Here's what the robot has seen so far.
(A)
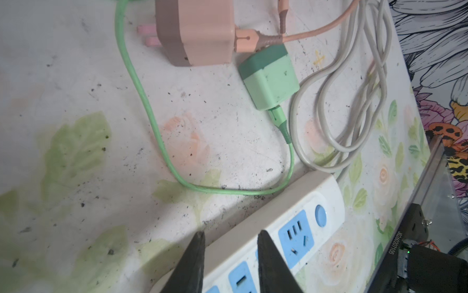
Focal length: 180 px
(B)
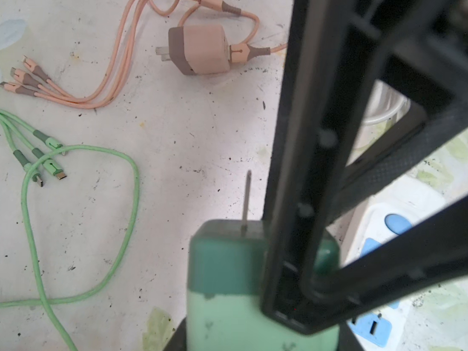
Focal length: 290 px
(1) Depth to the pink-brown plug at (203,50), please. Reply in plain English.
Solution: Looking through the camera, the pink-brown plug at (203,50) is about 23.9 cm away.
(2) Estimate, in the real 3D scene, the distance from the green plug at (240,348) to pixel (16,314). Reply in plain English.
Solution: Between the green plug at (240,348) and pixel (16,314), the distance is 26.1 cm.
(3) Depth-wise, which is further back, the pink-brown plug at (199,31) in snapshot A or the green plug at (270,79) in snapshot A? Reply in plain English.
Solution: Between the pink-brown plug at (199,31) in snapshot A and the green plug at (270,79) in snapshot A, the one lying at greater depth is the green plug.
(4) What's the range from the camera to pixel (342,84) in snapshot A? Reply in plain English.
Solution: Along the camera's viewing axis, pixel (342,84) in snapshot A is 24.5 cm out.
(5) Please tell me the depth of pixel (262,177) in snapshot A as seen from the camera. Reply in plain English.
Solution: The camera is separated from pixel (262,177) in snapshot A by 17.5 cm.
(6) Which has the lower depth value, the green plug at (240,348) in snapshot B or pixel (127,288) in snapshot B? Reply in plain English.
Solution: Of the two, the green plug at (240,348) in snapshot B and pixel (127,288) in snapshot B, the one nearest the camera is the green plug at (240,348) in snapshot B.
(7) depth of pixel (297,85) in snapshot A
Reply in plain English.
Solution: Along the camera's viewing axis, pixel (297,85) in snapshot A is 16.8 cm out.
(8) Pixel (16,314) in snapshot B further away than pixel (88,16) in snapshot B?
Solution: No
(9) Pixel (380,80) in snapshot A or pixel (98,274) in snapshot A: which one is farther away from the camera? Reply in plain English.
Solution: Depth comparison of pixel (380,80) in snapshot A and pixel (98,274) in snapshot A: the farther is pixel (380,80) in snapshot A.
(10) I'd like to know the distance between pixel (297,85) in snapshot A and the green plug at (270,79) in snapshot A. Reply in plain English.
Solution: The straight-line distance between pixel (297,85) in snapshot A and the green plug at (270,79) in snapshot A is 3.3 cm.
